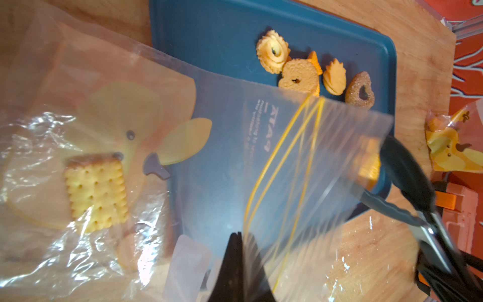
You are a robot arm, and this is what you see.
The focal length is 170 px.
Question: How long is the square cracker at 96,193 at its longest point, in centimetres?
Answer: 4.9

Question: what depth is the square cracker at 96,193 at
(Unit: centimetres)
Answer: 12.5

